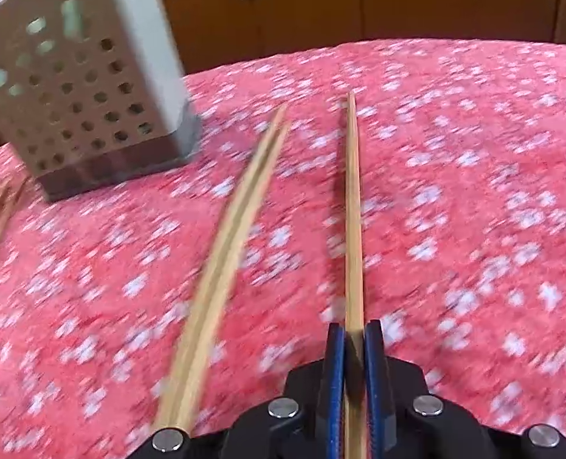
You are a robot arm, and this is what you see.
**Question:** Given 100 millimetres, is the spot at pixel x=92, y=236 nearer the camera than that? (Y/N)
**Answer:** N

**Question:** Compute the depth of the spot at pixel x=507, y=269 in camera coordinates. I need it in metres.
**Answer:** 0.131 metres

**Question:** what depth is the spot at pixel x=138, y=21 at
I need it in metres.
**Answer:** 0.166 metres

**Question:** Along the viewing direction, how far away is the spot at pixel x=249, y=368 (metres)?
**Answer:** 0.132 metres

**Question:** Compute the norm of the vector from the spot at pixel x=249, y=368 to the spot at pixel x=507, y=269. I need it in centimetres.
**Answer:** 10.9 centimetres

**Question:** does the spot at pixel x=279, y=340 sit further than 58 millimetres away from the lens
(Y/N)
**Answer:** Y

